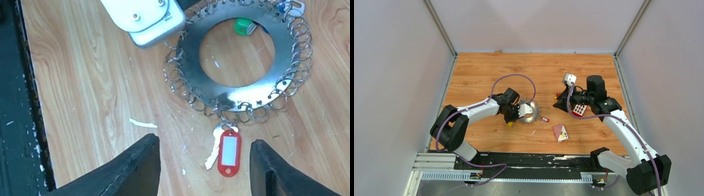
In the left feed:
Tell me the sideways offset of the red-tagged key at pixel (228, 151) relative to the end effector. In cm, please. Leave out the unit. Positive means left. -> -1.8
What is the depth gap between the gripper fingertips and the red-tagged key at pixel (228, 151), along the approach direction only, in cm? Leave out the unit. -> 10.9
